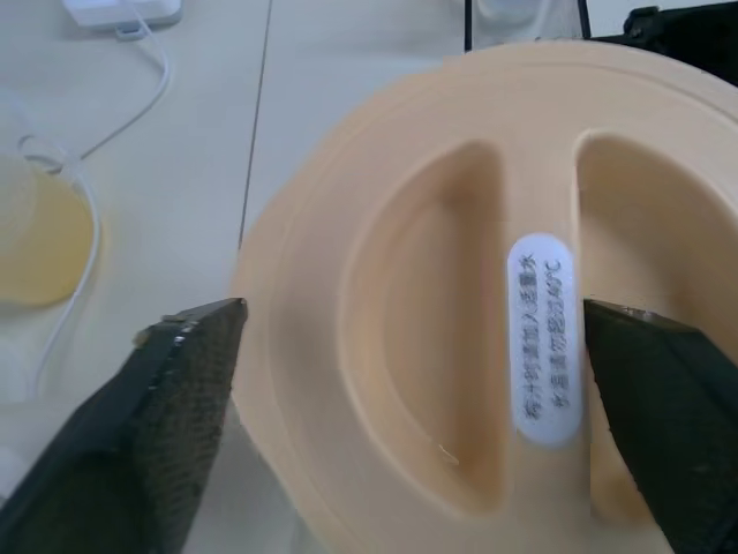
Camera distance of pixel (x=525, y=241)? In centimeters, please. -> 9.6 centimeters
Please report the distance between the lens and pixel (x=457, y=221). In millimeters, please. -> 112 millimeters
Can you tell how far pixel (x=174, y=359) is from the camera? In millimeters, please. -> 67 millimeters
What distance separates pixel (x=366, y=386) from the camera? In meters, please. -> 0.101 meters
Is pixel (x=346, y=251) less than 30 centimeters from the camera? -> Yep
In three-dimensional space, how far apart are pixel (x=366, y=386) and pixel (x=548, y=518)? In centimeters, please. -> 4.4 centimeters
